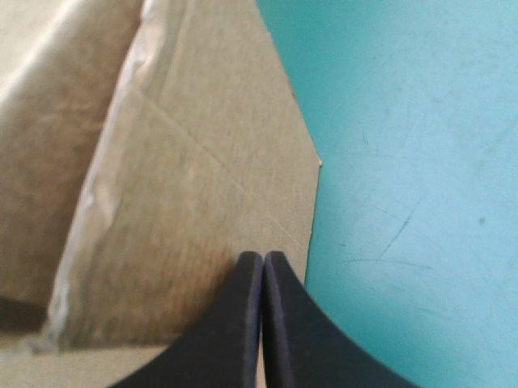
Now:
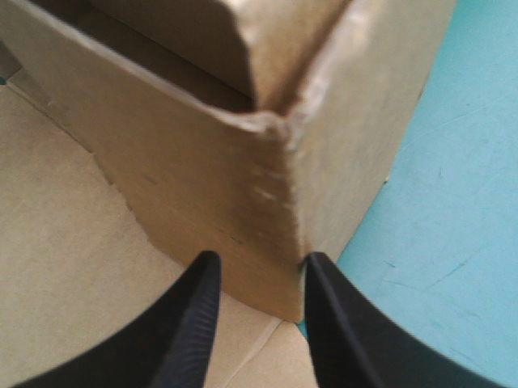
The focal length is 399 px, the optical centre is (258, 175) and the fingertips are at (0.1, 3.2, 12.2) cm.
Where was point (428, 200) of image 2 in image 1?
[360, 169]
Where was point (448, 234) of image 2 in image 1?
[386, 196]
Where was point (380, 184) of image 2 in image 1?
[316, 171]
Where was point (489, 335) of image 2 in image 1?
[447, 283]
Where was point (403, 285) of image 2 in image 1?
[357, 260]
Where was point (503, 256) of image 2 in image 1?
[442, 201]
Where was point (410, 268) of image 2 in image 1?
[360, 242]
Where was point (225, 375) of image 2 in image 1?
out of view
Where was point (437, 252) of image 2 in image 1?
[380, 218]
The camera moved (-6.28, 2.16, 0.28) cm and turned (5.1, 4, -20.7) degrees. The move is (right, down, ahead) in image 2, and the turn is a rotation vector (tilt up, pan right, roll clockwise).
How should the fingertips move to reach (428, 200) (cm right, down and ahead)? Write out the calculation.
Match in image 1: (360, 169)
Lens distortion: small
Corrected for the turn = (360, 169) rotated by (-5.1, -4, 20.7) degrees = (321, 235)
Parallax in x = 321 - 428 = -107 px
Pixels from centre = 321 - 258 = 63 px
Depth = (focal length · move right - pixels from centre · move ahead) / parallax = (399 · (-6.28) - 63 · 0.28) / (-107) = (-2505.72 - 17.64) / (-107) = -2523.36 / (-107) = 23.6 cm
Right of the camera = (x - centre x) · depth / focal length = (428 - 258) · 23.6 / 399 = 10.1 cm
Down from the camera = (y - centre y) · depth / focal length = (200 - 175) · 23.6 / 399 = 1.5 cm
Offset = (right, down, depth) - fingertips = (10.1, 1.5, 23.6) - (0.1, 3.2, 12.2) = (10.0, -1.7, 11.4) cm
Between the fingers? no
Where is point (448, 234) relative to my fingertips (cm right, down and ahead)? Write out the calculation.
Match in image 1: (386, 196)
Lens distortion: small
Corrected for the turn = (386, 196) rotated by (-5.1, -4, 20.7) degrees = (336, 269)
Parallax in x = 336 - 448 = -112 px
Pixels from centre = 336 - 258 = 78 px
Depth = (focal length · move right - pixels from centre · move ahead) / parallax = (399 · (-6.28) - 78 · 0.28) / (-112) = (-2505.72 - 21.84) / (-112) = -2527.56 / (-112) = 22.6 cm
Right of the camera = (x - centre x) · depth / focal length = (448 - 258) · 22.6 / 399 = 10.8 cm
Down from the camera = (y - centre y) · depth / focal length = (234 - 175) · 22.6 / 399 = 3.3 cm
Offset = (right, down, depth) - fingertips = (10.8, 3.3, 22.6) - (0.1, 3.2, 12.2) = (10.7, 0.1, 10.4) cm
Between the fingers? no
